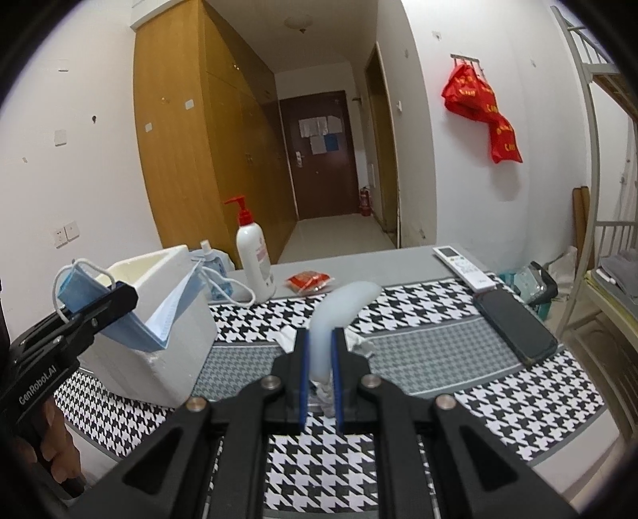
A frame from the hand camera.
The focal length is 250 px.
In this image, which is closer: the table seen at <499, 398> or the dark phone seen at <513, 325>?
table
Compare the depth of the spot at <341, 466> and the white remote seen at <465, 267>. Which is farther?
white remote seen at <465, 267>
Tell me the distance from the viewpoint to the spot at <392, 155>. (in metres) Round it.
2.41
The spot at <428, 241> or the spot at <409, 400>, which one's closer?
spot at <409, 400>
i need the depth for the spot at <335, 481>
(in metres) Round it.
0.16
Please report the distance between the lens and the spot at <507, 133>. (in metres) Round it.
0.88
In this image, is the spot at <349, 207> over 2 metres away from the camera?
Yes
